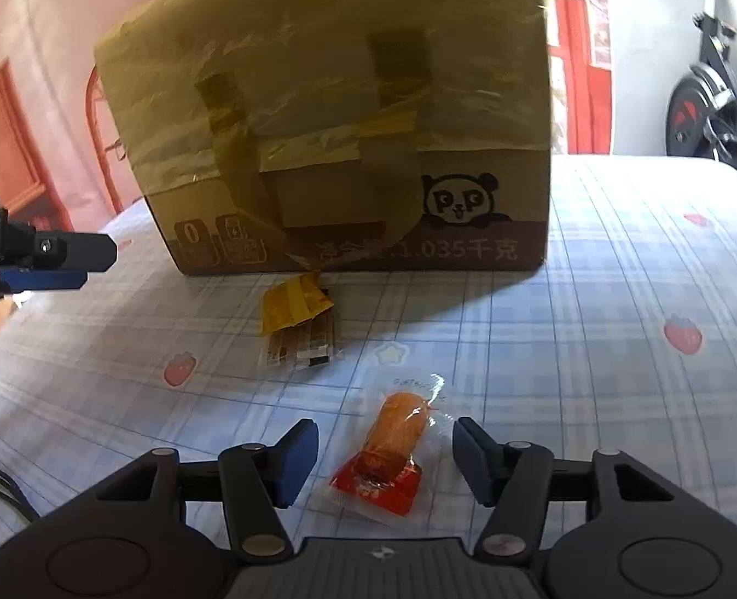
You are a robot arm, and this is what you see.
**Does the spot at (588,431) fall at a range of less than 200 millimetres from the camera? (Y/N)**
Y

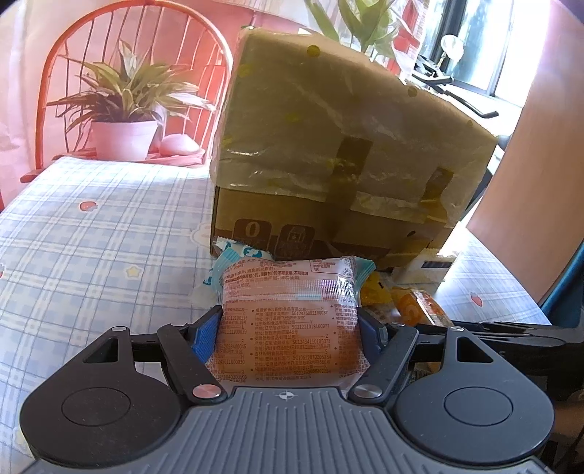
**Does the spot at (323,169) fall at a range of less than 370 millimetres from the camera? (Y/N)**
Y

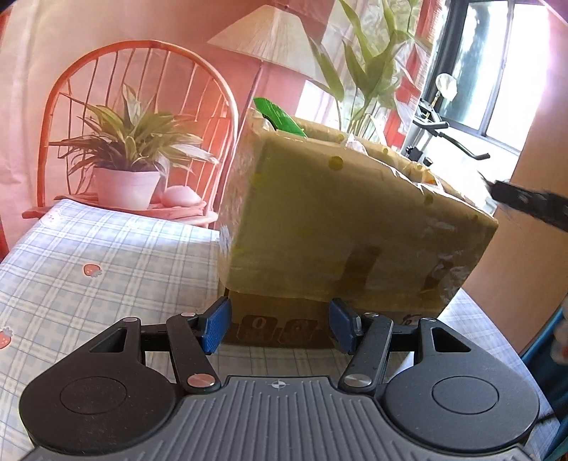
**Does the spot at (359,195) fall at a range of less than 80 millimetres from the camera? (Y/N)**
N

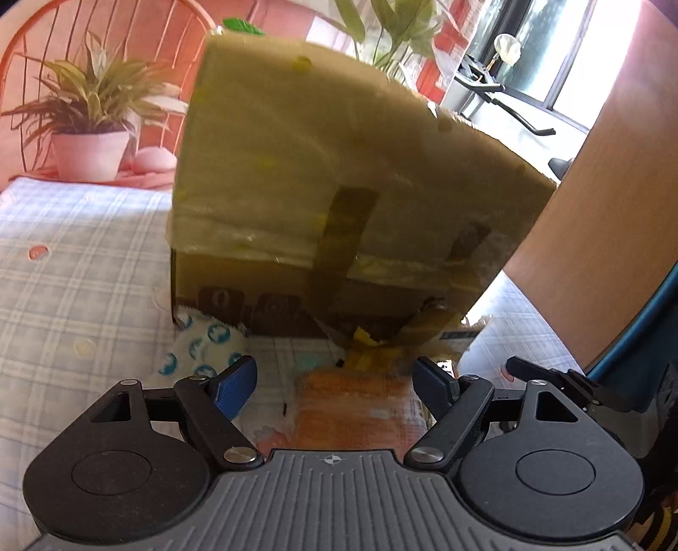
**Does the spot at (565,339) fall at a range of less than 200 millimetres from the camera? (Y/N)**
N

